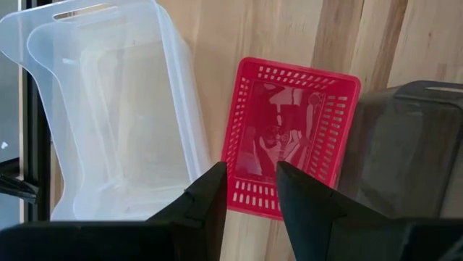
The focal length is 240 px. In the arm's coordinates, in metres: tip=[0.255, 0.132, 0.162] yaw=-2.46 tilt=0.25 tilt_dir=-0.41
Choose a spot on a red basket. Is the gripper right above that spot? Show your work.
Red basket: at (294, 101)
Where the gripper would land: (259, 130)
Gap right in the picture ≈ 0.041 m
Gap up in the picture ≈ 0.034 m
Picture right, in the arm's axes = (cos(yaw), sin(yaw)) = (cos(-2.46), sin(-2.46)) = (-0.777, -0.630)
Picture up, in the arm's axes = (-sin(yaw), cos(yaw)) = (0.630, -0.777)
Move = gap right * picture right + gap up * picture up = 0.041 * (-0.777, -0.630) + 0.034 * (0.630, -0.777) = (-0.010, -0.052) m
Goal = tip + move = (0.255, 0.132) + (-0.010, -0.052) = (0.245, 0.080) m
Length of the move = sqrt((-0.010)^2 + (-0.052)^2) = 0.053 m
Lined up (within 0.02 m)? 0.053 >= 0.02, so no
